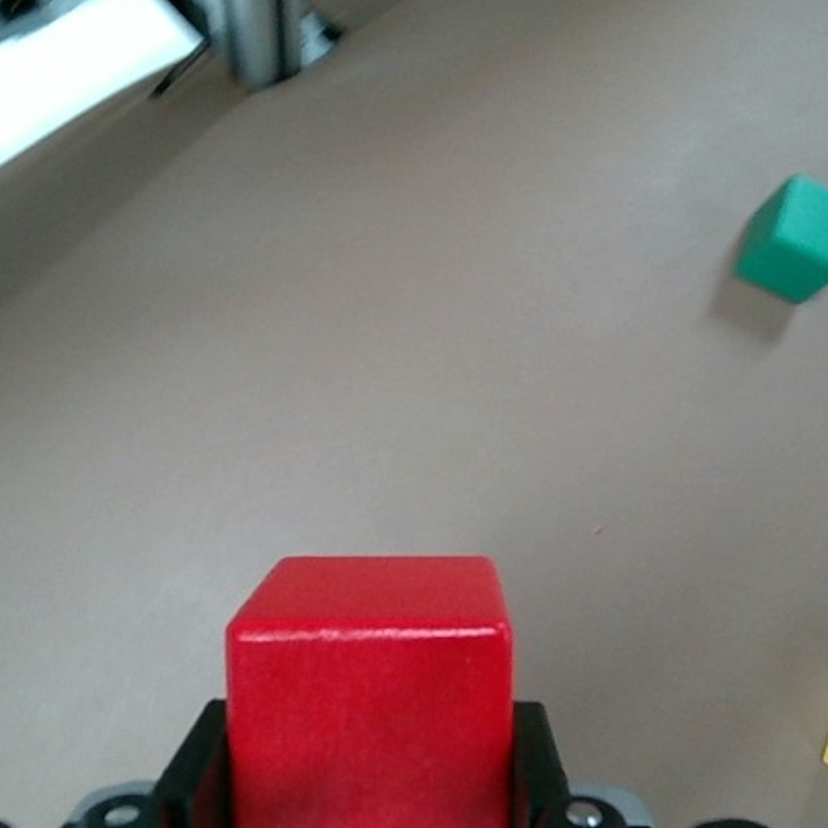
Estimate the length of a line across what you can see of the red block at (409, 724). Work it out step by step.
Physical size: about 5.0 cm
Edges: (227, 724), (512, 724)
Size in the image = 512 - 227 = 285 px
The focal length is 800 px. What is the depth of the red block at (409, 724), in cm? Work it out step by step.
Depth = focal length * physical size / size in the image = 800 * 5.0 / 285 = 14.0 cm
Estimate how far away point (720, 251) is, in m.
0.51
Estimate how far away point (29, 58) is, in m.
0.46
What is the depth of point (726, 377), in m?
0.48
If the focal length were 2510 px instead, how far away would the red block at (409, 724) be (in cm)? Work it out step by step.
Depth = focal length * physical size / size in the image = 2510 * 5.0 / 285 = 44.0 cm
